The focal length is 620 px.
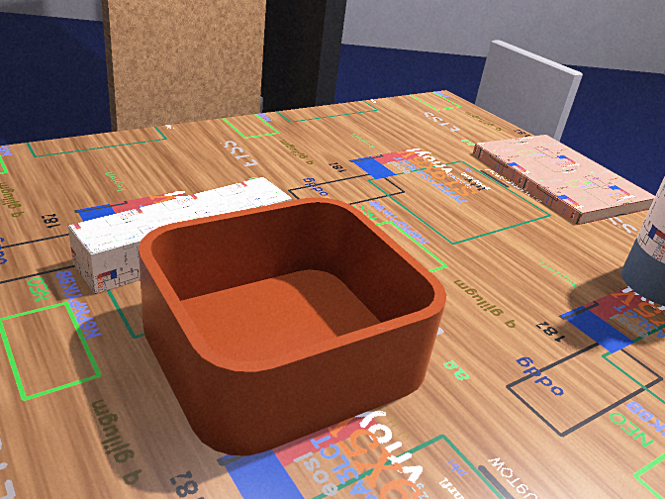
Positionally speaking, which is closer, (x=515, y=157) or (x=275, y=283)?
(x=275, y=283)

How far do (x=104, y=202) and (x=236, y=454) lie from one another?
329mm

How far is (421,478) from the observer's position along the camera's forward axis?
0.387 m

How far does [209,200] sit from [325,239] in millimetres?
113

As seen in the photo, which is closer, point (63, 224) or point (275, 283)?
point (275, 283)

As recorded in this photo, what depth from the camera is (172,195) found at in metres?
0.637

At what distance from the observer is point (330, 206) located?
20.34 inches

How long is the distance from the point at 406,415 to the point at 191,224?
0.207m

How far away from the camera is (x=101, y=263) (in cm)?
48.2

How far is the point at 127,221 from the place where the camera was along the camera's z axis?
1.689ft

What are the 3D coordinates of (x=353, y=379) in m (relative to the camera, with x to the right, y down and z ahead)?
(0.013, 0.083, 0.397)

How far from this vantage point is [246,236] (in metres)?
0.496

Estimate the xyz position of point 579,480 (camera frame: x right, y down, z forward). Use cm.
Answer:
(15.7, 14.7, 40.1)

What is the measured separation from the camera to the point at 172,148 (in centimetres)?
72.8

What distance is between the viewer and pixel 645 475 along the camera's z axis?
16.18 inches

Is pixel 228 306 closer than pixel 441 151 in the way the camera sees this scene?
Yes

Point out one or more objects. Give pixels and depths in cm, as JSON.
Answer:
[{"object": "bin", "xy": [282, 307], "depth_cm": 50.4}, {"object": "book", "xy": [564, 178], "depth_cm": 75.0}]

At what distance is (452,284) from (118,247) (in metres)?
0.289
